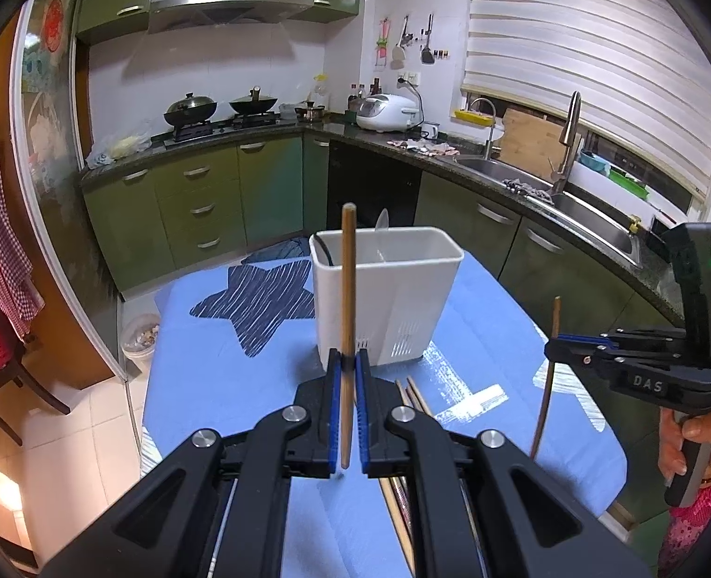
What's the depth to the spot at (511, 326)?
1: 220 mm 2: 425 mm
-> 2: 425 mm
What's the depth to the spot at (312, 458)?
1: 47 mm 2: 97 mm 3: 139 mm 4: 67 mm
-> 4: 67 mm
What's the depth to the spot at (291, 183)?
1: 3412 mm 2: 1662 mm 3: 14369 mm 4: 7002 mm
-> 2: 1662 mm
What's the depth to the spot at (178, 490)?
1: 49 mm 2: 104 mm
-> 1: 49 mm
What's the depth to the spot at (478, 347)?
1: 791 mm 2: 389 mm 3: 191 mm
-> 2: 389 mm
